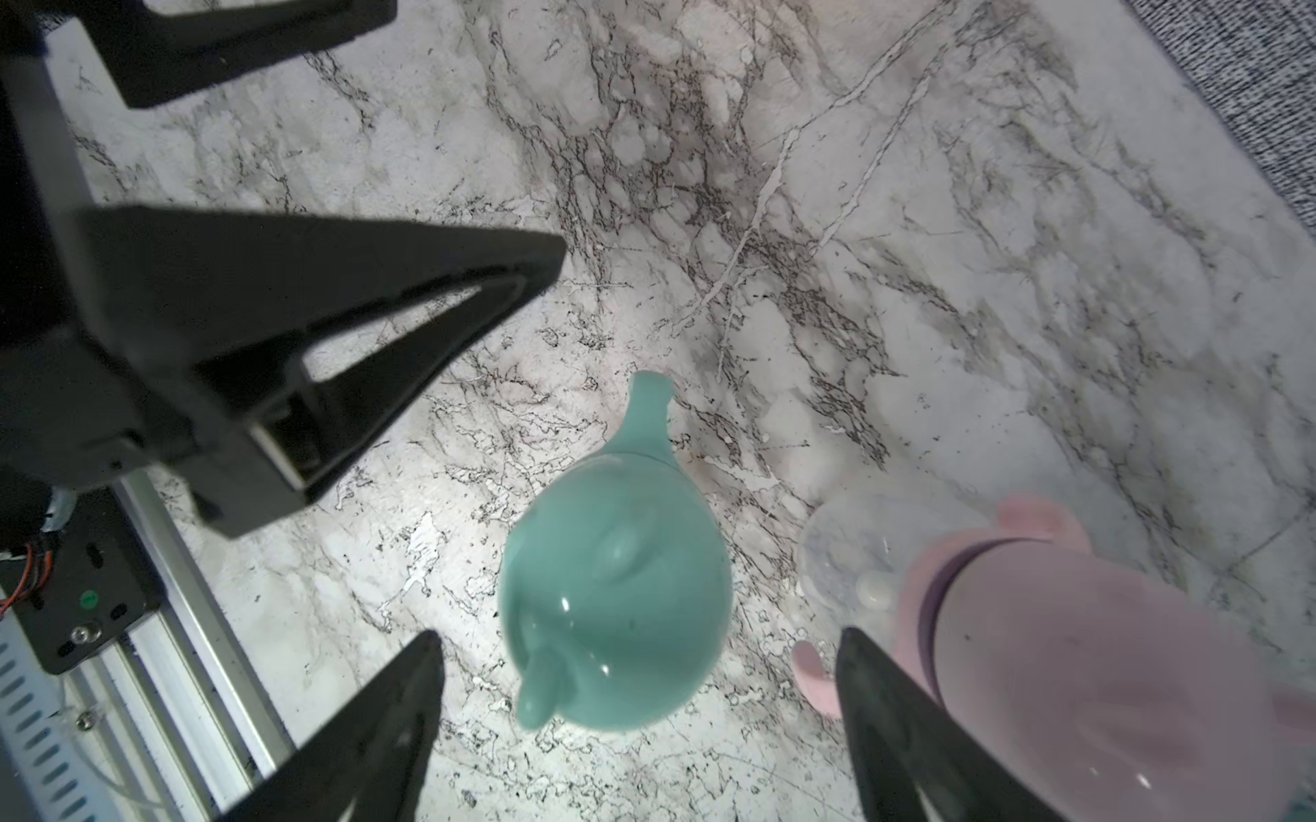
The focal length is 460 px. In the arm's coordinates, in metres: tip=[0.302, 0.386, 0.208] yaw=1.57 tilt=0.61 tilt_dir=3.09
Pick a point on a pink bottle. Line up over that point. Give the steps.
Pink bottle: at (1117, 697)
Spot straight below the gripper: (634, 534)
Offset right in the picture ~ 0.111 m
Offset up in the picture ~ -0.013 m
Picture right, in the arm's axes = (cos(yaw), sin(yaw)) = (cos(1.57), sin(1.57)) = (0.001, 1.000)
Picture up, in the arm's axes = (-sin(yaw), cos(yaw)) = (-1.000, 0.001)
Move = offset right * picture right + offset up * picture up = 0.111 * (0.001, 1.000) + (-0.013) * (-1.000, 0.001) = (0.013, 0.111) m
New position = tip + move = (0.302, 0.386) + (0.013, 0.111) = (0.315, 0.497) m
Length of the move = sqrt(0.013**2 + 0.111**2) = 0.112 m
Already lined up (within 0.02 m)? 0.112 >= 0.02, so no
